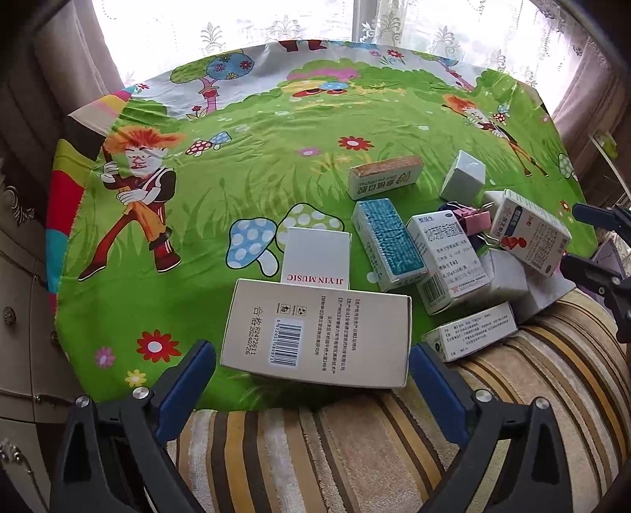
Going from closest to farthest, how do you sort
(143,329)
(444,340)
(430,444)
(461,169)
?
(430,444), (444,340), (143,329), (461,169)

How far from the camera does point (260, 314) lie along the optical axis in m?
0.123

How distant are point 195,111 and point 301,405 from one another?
45.2 cm

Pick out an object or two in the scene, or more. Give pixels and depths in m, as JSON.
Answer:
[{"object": "striped beige cushion", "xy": [355, 454], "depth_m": 0.094}, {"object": "teal-topped box", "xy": [389, 241], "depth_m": 0.166}, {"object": "pink binder clip", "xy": [471, 221], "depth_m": 0.155}, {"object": "barcode", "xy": [285, 343], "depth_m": 0.116}, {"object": "grey cube box", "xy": [463, 178], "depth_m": 0.184}]

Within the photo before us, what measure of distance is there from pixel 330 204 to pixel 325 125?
0.471 feet

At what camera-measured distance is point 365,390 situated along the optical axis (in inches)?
5.24

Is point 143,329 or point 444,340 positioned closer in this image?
point 444,340

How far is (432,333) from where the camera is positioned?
0.144 meters

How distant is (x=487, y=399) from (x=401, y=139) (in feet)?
0.993

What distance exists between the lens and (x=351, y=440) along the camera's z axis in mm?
101

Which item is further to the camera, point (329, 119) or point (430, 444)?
point (329, 119)

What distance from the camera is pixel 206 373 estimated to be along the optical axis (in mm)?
96

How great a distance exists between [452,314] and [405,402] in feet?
0.293

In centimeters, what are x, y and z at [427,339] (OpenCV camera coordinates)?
(8.1, 4.6, 15.1)

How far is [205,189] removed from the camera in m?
0.232

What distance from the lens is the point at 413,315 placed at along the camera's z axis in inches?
6.77

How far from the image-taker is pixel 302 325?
0.121 metres

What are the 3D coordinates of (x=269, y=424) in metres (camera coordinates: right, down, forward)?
(-0.023, 0.086, 0.117)
